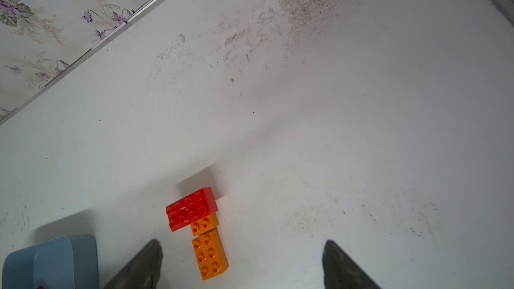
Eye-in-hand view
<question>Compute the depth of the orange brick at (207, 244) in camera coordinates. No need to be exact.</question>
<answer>Looks like 26 centimetres.</answer>
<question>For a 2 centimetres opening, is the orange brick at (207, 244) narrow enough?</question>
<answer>no</answer>
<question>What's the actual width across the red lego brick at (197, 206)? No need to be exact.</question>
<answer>Close to 3 centimetres.</answer>
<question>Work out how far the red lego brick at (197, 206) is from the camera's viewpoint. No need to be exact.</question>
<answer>About 25 centimetres from the camera.</answer>
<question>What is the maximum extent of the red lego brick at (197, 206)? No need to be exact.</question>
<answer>About 7 centimetres, I think.</answer>
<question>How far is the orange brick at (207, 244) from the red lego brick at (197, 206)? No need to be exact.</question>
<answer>The distance is about 5 centimetres.</answer>
